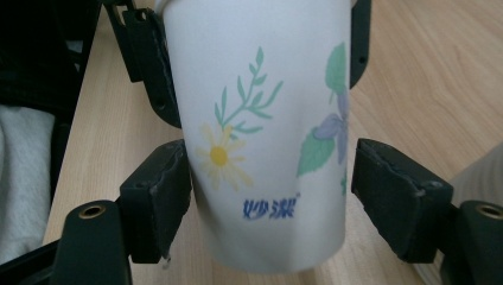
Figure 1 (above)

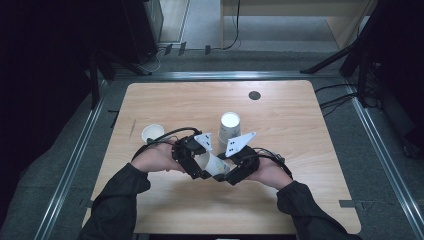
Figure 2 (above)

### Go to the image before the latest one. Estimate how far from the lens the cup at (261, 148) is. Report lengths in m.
The cup at (261, 148) lies at roughly 0.070 m from the camera.

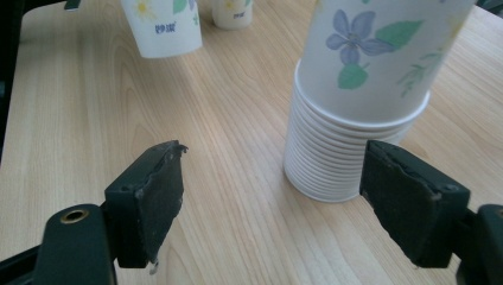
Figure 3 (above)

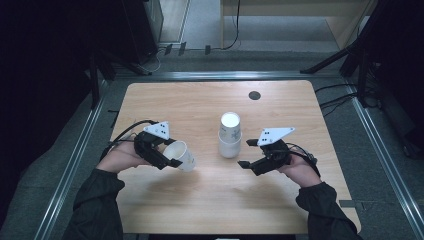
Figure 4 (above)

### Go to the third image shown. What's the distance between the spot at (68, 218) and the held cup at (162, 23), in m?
A straight line from the spot at (68, 218) to the held cup at (162, 23) would be 0.174 m long.

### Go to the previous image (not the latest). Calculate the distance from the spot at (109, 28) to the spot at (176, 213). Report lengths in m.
The segment joining the spot at (109, 28) and the spot at (176, 213) has a length of 0.369 m.

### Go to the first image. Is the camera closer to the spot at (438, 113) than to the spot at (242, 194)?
no

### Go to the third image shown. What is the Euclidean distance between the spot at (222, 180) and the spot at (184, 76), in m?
Taking depth into account, the spot at (222, 180) and the spot at (184, 76) are 0.143 m apart.

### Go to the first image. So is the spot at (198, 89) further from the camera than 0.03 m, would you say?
yes

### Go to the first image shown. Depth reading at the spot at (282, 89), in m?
The spot at (282, 89) is at a depth of 0.065 m.

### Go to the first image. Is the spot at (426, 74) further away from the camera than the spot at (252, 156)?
yes

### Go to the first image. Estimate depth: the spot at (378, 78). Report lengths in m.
The spot at (378, 78) is at a depth of 0.220 m.

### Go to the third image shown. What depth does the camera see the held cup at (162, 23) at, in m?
The distance between the lens and the held cup at (162, 23) is 0.196 m.

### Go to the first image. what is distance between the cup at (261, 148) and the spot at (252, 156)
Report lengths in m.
The Euclidean distance from the cup at (261, 148) to the spot at (252, 156) measures 0.003 m.

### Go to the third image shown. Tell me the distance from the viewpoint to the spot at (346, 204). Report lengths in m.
The scene depth at the spot at (346, 204) is 0.200 m.

